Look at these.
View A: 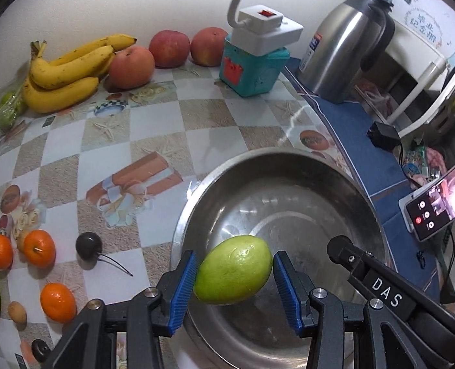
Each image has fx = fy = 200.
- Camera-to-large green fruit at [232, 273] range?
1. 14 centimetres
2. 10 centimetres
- 2.
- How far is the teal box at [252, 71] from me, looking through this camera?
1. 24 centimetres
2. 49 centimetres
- 1.
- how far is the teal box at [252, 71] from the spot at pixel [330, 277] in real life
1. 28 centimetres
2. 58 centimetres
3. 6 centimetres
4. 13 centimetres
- 1.
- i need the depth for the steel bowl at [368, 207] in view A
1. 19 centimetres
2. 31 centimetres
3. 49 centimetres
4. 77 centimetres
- 1.
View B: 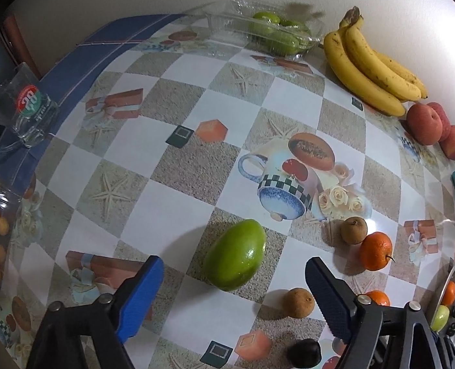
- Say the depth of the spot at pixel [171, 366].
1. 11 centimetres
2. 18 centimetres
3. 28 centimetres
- 1.
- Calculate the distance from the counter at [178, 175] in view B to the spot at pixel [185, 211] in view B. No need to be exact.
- 3 centimetres
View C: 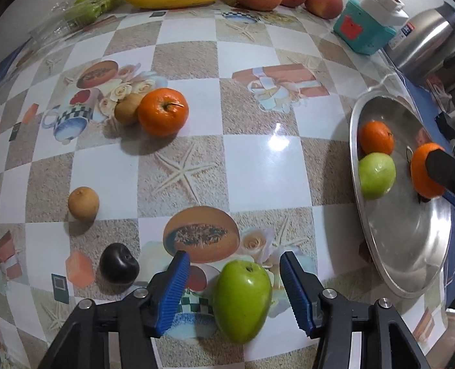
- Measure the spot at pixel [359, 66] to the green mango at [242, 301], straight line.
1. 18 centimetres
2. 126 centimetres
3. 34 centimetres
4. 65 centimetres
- 3.
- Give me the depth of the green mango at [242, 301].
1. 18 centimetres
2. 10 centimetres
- 2.
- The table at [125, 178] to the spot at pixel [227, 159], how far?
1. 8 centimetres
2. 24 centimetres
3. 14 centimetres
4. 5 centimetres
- 1.
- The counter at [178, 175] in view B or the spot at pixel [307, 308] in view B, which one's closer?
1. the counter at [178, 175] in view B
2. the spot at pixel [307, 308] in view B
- 2.
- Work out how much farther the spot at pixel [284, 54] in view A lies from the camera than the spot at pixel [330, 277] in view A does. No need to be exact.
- 6 centimetres
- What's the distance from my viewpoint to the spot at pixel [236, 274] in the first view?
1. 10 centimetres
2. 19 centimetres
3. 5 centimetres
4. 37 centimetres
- 1.
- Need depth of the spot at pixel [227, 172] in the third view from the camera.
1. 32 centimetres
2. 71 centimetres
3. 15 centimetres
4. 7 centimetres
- 3.
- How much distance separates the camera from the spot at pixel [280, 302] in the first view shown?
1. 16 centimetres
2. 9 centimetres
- 1.
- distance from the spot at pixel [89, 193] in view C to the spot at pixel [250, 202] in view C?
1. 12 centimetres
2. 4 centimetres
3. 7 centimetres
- 1.
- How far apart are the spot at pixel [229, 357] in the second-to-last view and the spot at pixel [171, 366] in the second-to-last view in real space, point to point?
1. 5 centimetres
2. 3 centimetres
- 1.
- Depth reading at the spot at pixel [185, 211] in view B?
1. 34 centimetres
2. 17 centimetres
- 2.
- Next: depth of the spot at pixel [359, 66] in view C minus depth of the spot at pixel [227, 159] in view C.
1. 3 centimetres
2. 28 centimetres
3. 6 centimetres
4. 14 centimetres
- 3.
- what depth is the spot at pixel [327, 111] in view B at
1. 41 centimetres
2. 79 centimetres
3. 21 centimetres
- 3.
